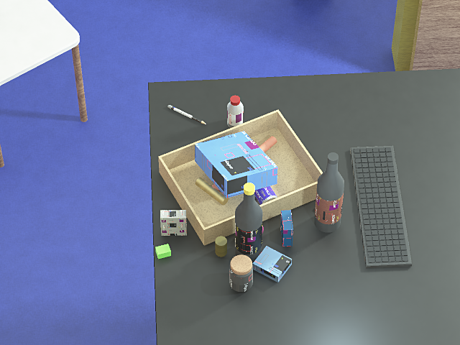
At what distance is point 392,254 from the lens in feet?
13.37

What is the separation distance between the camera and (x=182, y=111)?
4418 millimetres

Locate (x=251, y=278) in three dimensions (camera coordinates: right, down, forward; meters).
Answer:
(0.059, 0.294, 3.985)

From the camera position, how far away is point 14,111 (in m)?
5.66

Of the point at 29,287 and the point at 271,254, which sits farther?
the point at 29,287

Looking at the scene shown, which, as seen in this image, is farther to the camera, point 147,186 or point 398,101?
point 147,186

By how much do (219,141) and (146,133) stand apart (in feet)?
4.60

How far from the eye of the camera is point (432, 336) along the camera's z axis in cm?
392.6

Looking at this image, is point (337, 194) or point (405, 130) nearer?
point (337, 194)

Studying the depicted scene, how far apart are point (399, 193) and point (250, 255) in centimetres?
49.9

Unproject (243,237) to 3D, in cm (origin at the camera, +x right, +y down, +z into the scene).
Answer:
(3.7, 18.0, 398.9)

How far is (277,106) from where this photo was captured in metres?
4.44

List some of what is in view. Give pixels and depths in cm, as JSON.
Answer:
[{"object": "bottle", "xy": [234, 112], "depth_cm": 432.5}, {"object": "cylinder", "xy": [221, 246], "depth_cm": 405.0}]

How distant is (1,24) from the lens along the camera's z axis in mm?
5317

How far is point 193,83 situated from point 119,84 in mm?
1290

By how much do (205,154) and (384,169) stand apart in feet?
1.77

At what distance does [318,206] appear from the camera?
4073mm

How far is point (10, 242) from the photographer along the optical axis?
5268 millimetres
